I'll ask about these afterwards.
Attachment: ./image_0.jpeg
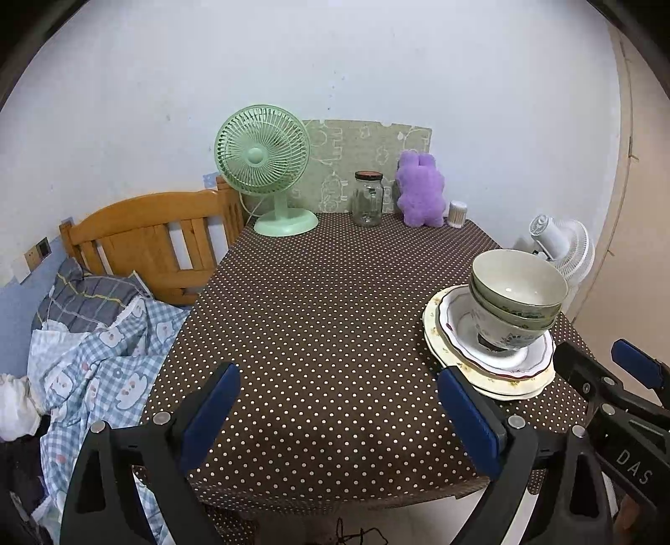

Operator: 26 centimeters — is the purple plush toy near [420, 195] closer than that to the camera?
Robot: no
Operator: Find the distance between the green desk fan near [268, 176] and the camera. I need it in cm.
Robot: 48.7
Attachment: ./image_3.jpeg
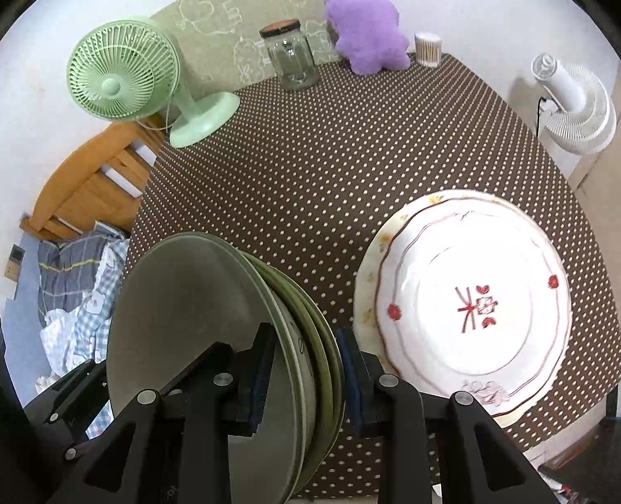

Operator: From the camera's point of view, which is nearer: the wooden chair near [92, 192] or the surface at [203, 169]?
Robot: surface at [203, 169]
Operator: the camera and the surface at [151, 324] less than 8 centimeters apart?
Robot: no
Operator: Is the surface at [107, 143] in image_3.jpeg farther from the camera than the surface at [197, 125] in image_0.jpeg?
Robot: no
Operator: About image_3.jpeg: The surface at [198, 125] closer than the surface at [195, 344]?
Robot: no
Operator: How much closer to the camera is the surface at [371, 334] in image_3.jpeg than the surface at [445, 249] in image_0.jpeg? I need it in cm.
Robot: 39.4
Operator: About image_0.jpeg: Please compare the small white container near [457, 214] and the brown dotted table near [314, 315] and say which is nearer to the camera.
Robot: brown dotted table
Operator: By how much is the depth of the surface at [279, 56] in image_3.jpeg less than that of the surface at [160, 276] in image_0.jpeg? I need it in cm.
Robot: 48.4
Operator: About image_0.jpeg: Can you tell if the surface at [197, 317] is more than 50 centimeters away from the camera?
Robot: no
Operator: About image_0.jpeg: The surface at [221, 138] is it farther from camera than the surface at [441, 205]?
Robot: no
